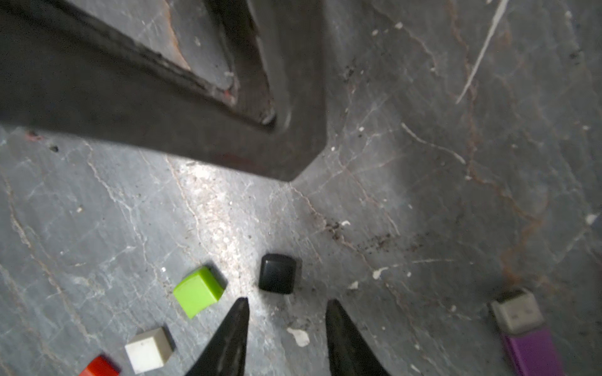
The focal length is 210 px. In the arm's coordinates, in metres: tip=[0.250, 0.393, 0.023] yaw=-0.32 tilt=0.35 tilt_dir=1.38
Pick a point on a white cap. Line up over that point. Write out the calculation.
White cap: pixel (148, 350)
Going straight down, the gripper lands at: (293, 292)
Error right in the picture ≈ -0.075 m
Error up in the picture ≈ -0.030 m
Picture right, in the arm's axes = (cos(yaw), sin(yaw)) = (cos(-0.32), sin(-0.32)) = (0.949, -0.315)
Picture up, in the arm's axes = (-sin(yaw), cos(yaw)) = (0.315, 0.949)
Move = error right × picture right + error up × picture up = -0.075 × (0.949, -0.315) + (-0.030) × (0.315, 0.949) = (-0.081, -0.005) m
New position = tip + move = (0.250, 0.393) + (-0.081, -0.005) = (0.169, 0.388) m
Distance to move = √((-0.081)² + (-0.005)²) = 0.081 m
Lined up before the move (within 0.02 m)? 0.081 ≥ 0.02, so no
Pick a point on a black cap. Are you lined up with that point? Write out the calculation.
Black cap: pixel (278, 273)
Going straight down, the gripper lands at: (293, 292)
Error right in the picture ≈ -0.007 m
Error up in the picture ≈ 0.011 m
Picture right, in the arm's axes = (cos(yaw), sin(yaw)) = (cos(-0.32), sin(-0.32)) = (0.949, -0.315)
Picture up, in the arm's axes = (-sin(yaw), cos(yaw)) = (0.315, 0.949)
Move = error right × picture right + error up × picture up = -0.007 × (0.949, -0.315) + 0.011 × (0.315, 0.949) = (-0.003, 0.013) m
New position = tip + move = (0.250, 0.393) + (-0.003, 0.013) = (0.247, 0.406) m
Distance to move = √((-0.003)² + 0.013²) = 0.013 m
Lined up (within 0.02 m)? 0.013 < 0.02, so yes
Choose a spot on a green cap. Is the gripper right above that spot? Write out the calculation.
Green cap: pixel (198, 291)
Going straight down, the gripper lands at: (293, 292)
Error right in the picture ≈ -0.045 m
Error up in the picture ≈ 0.003 m
Picture right, in the arm's axes = (cos(yaw), sin(yaw)) = (cos(-0.32), sin(-0.32)) = (0.949, -0.315)
Picture up, in the arm's axes = (-sin(yaw), cos(yaw)) = (0.315, 0.949)
Move = error right × picture right + error up × picture up = -0.045 × (0.949, -0.315) + 0.003 × (0.315, 0.949) = (-0.042, 0.017) m
New position = tip + move = (0.250, 0.393) + (-0.042, 0.017) = (0.208, 0.410) m
Distance to move = √((-0.042)² + 0.017²) = 0.045 m
Lined up (within 0.02 m)? 0.045 ≥ 0.02, so no
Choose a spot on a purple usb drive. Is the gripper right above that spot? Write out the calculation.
Purple usb drive: pixel (527, 338)
Going straight down, the gripper lands at: (293, 292)
Error right in the picture ≈ 0.106 m
Error up in the picture ≈ -0.010 m
Picture right, in the arm's axes = (cos(yaw), sin(yaw)) = (cos(-0.32), sin(-0.32)) = (0.949, -0.315)
Picture up, in the arm's axes = (-sin(yaw), cos(yaw)) = (0.315, 0.949)
Move = error right × picture right + error up × picture up = 0.106 × (0.949, -0.315) + (-0.010) × (0.315, 0.949) = (0.097, -0.043) m
New position = tip + move = (0.250, 0.393) + (0.097, -0.043) = (0.347, 0.350) m
Distance to move = √(0.097² + (-0.043)²) = 0.106 m
Lined up (within 0.02 m)? 0.106 ≥ 0.02, so no
